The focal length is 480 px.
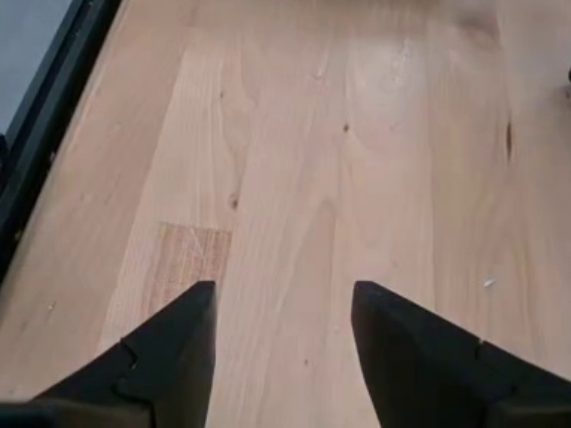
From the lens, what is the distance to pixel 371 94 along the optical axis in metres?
0.28

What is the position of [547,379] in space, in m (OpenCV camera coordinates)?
(0.034, 0.022, 0.066)

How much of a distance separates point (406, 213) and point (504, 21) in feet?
0.54

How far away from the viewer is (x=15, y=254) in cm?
20.9

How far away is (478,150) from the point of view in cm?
26.3

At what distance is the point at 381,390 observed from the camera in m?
0.09

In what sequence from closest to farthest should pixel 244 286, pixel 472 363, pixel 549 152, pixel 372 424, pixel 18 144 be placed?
pixel 472 363, pixel 372 424, pixel 244 286, pixel 18 144, pixel 549 152

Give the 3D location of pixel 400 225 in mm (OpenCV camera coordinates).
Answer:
(54, 5, 236)

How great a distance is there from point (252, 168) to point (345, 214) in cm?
5.2

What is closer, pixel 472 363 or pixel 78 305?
pixel 472 363

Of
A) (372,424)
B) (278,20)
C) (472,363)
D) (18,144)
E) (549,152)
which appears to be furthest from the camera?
(278,20)

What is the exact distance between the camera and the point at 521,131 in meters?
0.27

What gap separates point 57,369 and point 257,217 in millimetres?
109

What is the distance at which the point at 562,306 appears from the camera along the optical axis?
0.22 meters

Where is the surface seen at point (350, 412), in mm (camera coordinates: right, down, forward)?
(25, 78, 191)

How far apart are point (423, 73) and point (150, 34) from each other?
16.2cm

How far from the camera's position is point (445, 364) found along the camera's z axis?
0.07 m

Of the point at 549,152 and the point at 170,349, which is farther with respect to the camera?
the point at 549,152

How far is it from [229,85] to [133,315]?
13.8 cm

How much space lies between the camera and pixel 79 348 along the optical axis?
0.628 feet

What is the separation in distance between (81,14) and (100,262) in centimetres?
16.8

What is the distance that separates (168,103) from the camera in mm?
259

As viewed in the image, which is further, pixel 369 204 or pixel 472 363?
pixel 369 204
